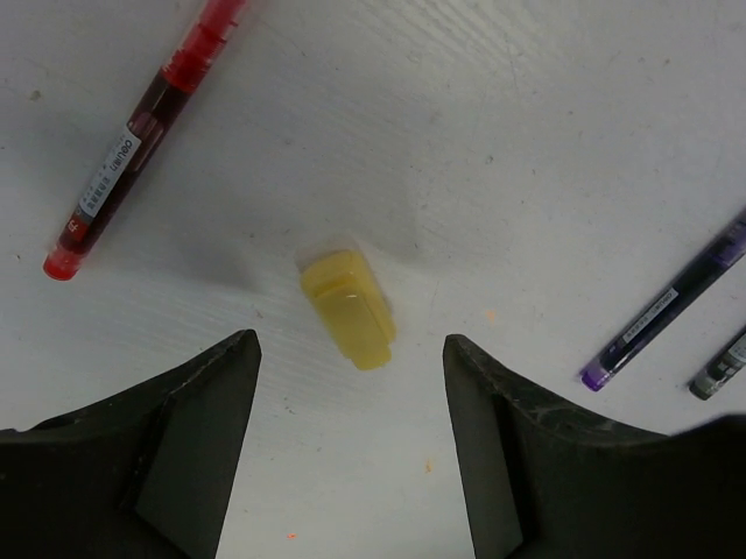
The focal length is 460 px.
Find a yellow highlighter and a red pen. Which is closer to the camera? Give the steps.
Yellow highlighter: at (340, 285), depth ≈ 15.4 cm
Red pen: at (177, 80), depth ≈ 11.9 cm
Comparison: 11.9 < 15.4
Answer: red pen
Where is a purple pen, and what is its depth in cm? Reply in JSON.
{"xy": [726, 249], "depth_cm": 17.7}
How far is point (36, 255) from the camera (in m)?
0.149
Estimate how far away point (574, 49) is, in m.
0.132
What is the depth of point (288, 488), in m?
0.246
